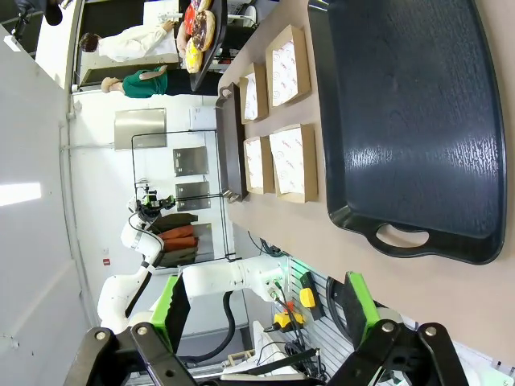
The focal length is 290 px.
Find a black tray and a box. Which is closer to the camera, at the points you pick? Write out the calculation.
Black tray: pixel (229, 128), depth ≈ 97.4 cm
Box: pixel (290, 34), depth ≈ 50.3 cm
Compare the depths: 50.3 < 97.4
Answer: box
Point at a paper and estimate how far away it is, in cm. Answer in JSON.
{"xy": [285, 88], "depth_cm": 56.5}
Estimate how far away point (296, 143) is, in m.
0.540
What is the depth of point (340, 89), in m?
0.413
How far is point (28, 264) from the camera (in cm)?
206.1
